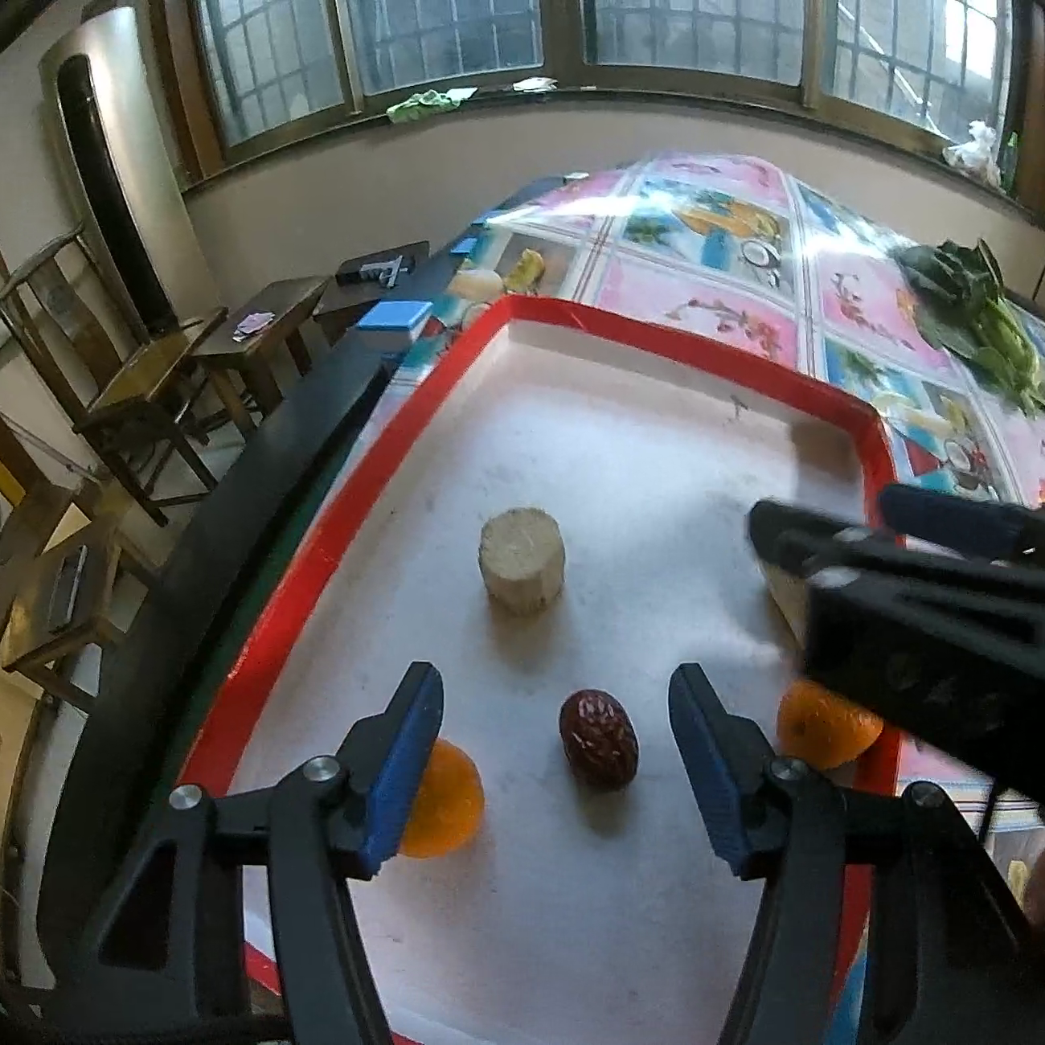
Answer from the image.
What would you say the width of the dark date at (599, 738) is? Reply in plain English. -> The dark date at (599, 738): about 0.019m.
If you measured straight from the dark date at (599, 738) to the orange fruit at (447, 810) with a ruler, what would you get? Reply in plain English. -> Estimated: 0.044m.
